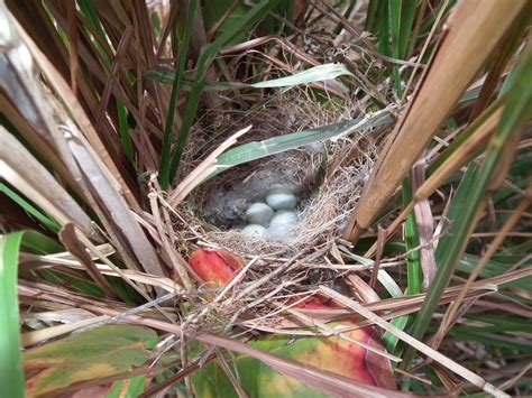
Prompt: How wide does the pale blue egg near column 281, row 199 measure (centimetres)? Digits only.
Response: 1.3

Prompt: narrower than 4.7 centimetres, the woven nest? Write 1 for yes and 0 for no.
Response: 0

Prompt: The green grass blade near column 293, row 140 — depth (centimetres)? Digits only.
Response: 37.9

